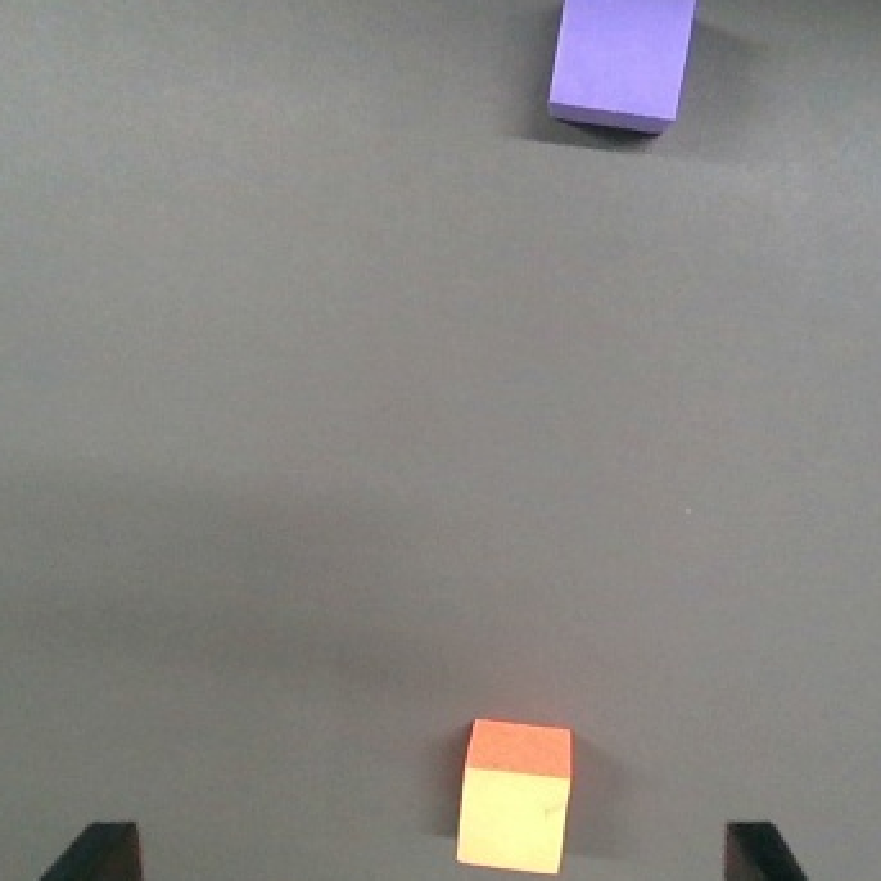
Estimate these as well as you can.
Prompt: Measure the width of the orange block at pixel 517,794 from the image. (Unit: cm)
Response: Approximately 6.1 centimetres.

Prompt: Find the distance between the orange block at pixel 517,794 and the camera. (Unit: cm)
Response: Approximately 56.7 centimetres.

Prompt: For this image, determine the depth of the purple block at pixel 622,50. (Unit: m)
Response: Approximately 0.471 metres.

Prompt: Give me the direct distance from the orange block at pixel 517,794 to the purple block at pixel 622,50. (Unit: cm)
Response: Approximately 39.6 centimetres.

